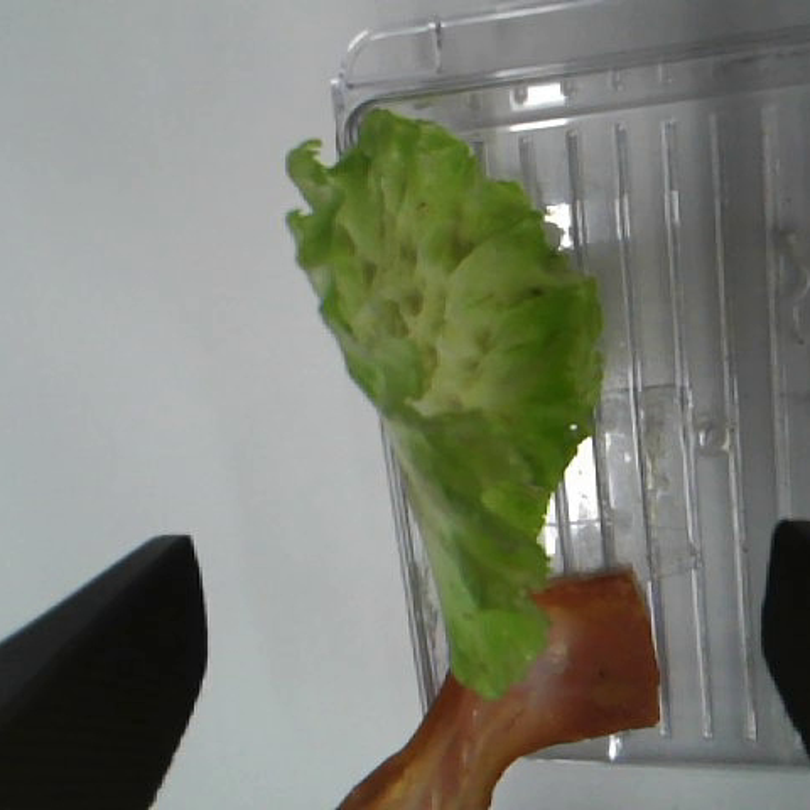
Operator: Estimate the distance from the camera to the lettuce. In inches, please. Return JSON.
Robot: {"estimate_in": 7.3}
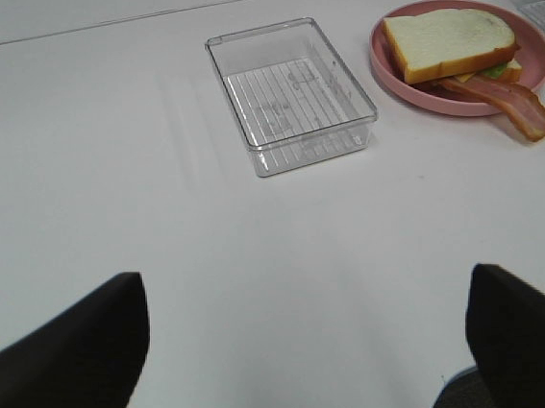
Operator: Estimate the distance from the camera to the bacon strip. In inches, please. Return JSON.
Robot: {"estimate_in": 19.4}
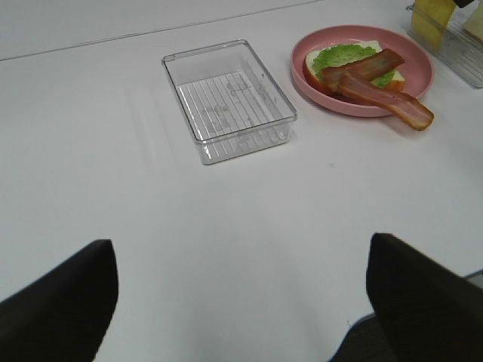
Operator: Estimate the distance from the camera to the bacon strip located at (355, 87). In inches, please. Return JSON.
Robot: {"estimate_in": 20.2}
